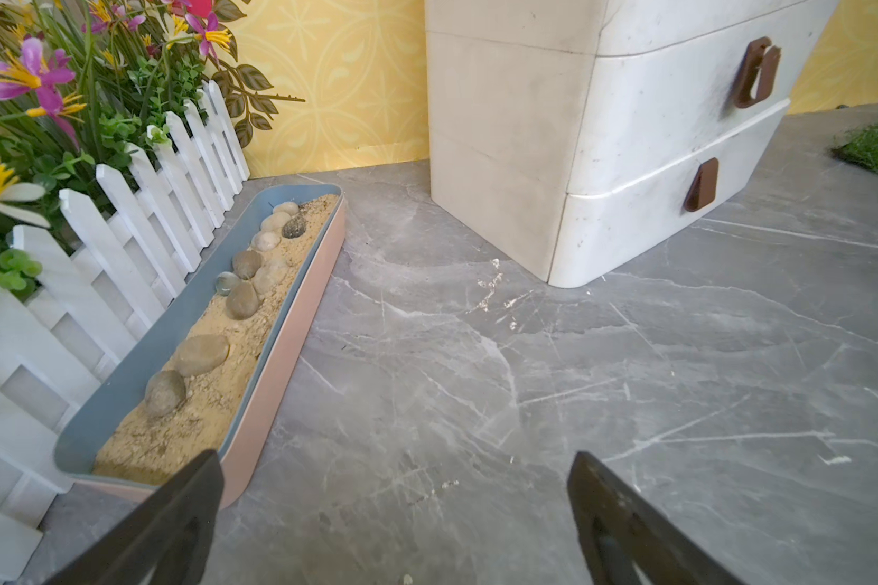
To face the brown handle at (x=762, y=60) head-on, the arm should shift in its camera frame up.
Centering the claw on the white top drawer at (x=670, y=1) means moving it 13.9 cm right and 12.1 cm up.
Taken left-right from the claw, the bottom drawer at (x=617, y=223) is located 16.4 cm right.
Depth-wise, along the approach, the bottom drawer at (x=617, y=223) lies in front of the fingers by 18.0 cm.
From the hand's current position, the brown handle at (x=762, y=60) is to the right.
The depth at the white top drawer at (x=670, y=1) is 17.5 cm.
